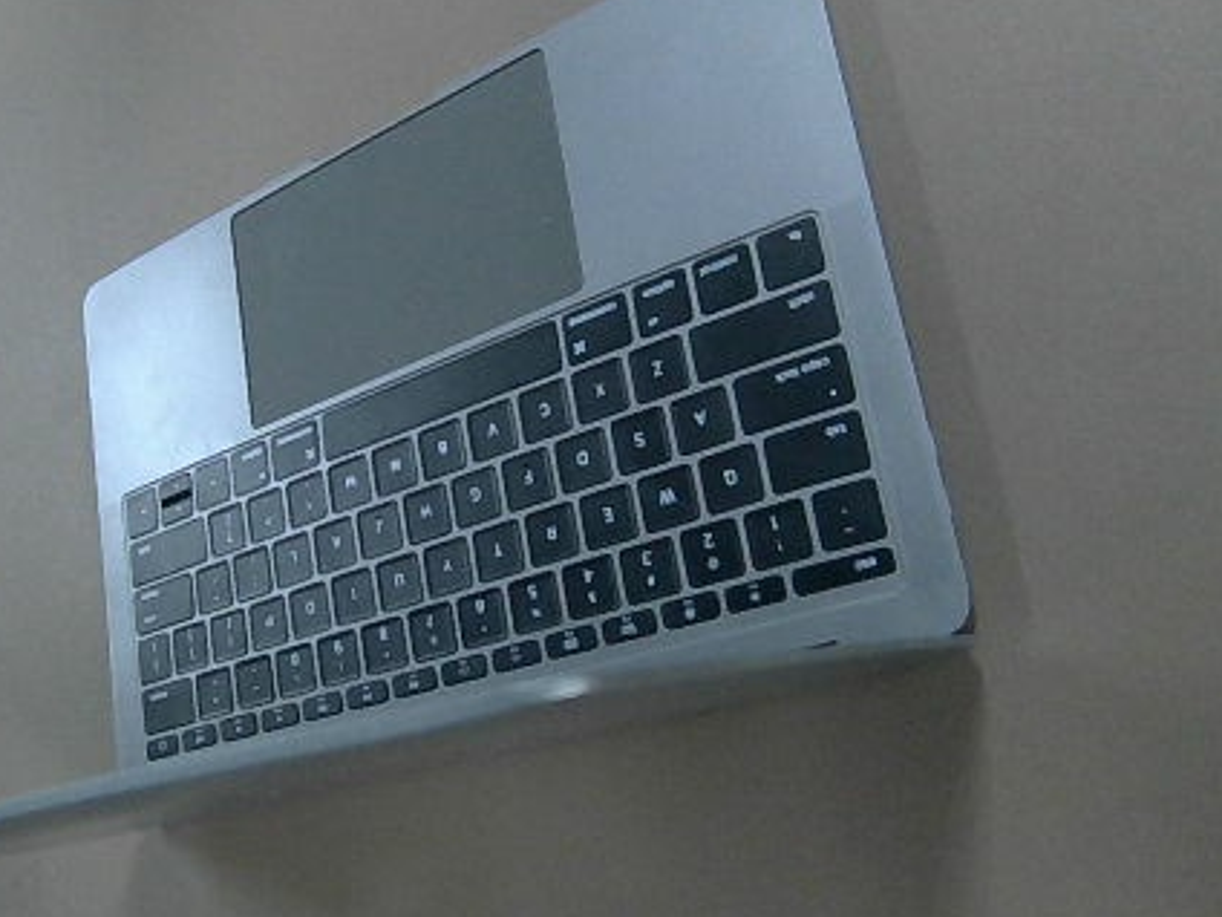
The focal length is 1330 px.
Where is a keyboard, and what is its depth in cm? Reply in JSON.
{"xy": [641, 465], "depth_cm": 37.8}
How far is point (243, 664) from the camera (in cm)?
46.0
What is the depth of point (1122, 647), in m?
0.310
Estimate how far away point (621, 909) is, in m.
0.376
